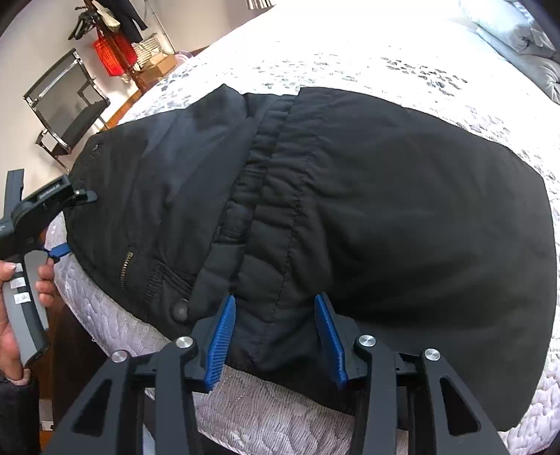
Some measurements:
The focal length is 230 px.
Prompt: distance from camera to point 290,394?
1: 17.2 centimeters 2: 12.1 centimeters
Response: 2: 12.1 centimeters

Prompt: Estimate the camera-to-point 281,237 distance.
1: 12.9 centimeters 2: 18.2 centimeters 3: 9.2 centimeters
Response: 1: 12.9 centimeters

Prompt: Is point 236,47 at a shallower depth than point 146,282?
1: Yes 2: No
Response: 2: No

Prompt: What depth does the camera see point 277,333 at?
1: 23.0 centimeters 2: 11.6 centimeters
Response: 2: 11.6 centimeters

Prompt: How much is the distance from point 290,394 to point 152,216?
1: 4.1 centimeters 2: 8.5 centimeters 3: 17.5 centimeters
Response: 3: 17.5 centimeters

